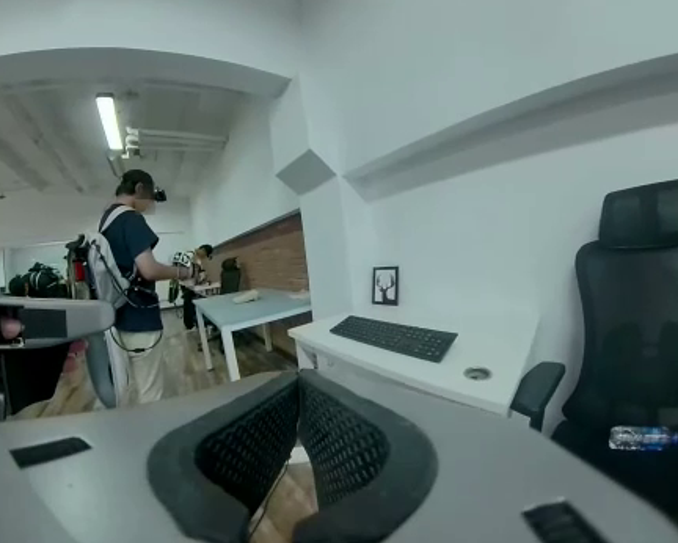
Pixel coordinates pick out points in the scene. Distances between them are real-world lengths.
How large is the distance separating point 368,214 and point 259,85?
1.024m

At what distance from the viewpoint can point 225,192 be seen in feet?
9.334

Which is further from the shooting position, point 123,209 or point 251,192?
point 251,192

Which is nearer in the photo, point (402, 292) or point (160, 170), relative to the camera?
point (402, 292)

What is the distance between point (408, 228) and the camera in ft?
3.795

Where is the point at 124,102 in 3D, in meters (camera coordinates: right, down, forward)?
(-2.410, -1.933, 1.650)

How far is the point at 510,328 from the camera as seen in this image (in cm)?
71.2

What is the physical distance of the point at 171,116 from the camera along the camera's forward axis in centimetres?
221.9

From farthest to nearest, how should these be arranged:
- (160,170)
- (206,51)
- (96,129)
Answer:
(160,170) > (96,129) > (206,51)

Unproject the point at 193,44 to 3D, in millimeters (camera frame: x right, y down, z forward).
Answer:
(-693, -1144, 742)

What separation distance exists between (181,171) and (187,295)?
8.235 feet

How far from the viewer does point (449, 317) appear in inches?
36.17

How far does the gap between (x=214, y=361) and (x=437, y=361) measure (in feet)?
8.036

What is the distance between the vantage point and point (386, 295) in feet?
4.125

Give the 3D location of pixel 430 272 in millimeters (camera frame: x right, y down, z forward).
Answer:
(432, 7, 1102)

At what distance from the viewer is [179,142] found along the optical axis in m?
2.417

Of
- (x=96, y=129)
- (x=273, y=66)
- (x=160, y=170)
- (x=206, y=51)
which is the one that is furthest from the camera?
(x=160, y=170)

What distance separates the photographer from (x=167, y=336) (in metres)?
3.076

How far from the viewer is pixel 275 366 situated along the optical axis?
2.193 m

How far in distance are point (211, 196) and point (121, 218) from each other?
303.5 centimetres

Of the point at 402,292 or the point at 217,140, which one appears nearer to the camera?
the point at 402,292

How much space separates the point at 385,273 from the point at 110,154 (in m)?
4.104

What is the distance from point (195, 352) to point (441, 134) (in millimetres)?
3152
